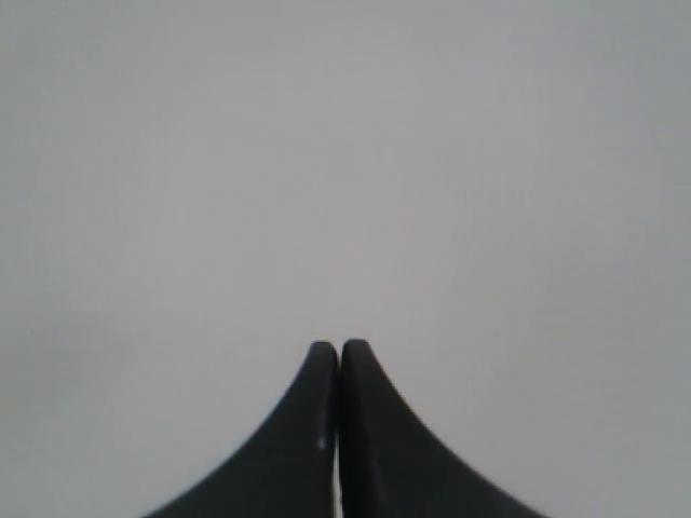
What's the spatial distance between the spot at pixel [514, 85] and the spot at pixel [424, 315]? I need it in mm. Answer in a sentence.
That's roughly 194 millimeters.
camera to the spot at pixel [514, 85] distance pls
I need it in mm. Tell me briefly.
Maybe 422 millimeters.
Please give distance of the spot at pixel [516, 123] from the spot at pixel [231, 343]. I need it in mm. Tell me briefly.
Estimated: 278 millimeters.
At what distance from the camera does the spot at pixel [274, 116] appear? I need it in mm. Tell me briefly.
Around 414 millimeters.
For this image, determine the depth of the spot at pixel [516, 123]. I need it in mm. Answer in a sentence.
Its depth is about 419 millimeters.
How far is the spot at pixel [231, 343] from where the picture was taken? I need it in mm. Tell me briefly.
Around 400 millimeters.
how far away is the spot at pixel [120, 104] from the camera in this shot
I need it in mm. Tell me briefly.
Around 412 millimeters.
Need depth of the spot at pixel [342, 53] from the camera. I need it in mm. Tell me briefly.
About 420 millimeters.
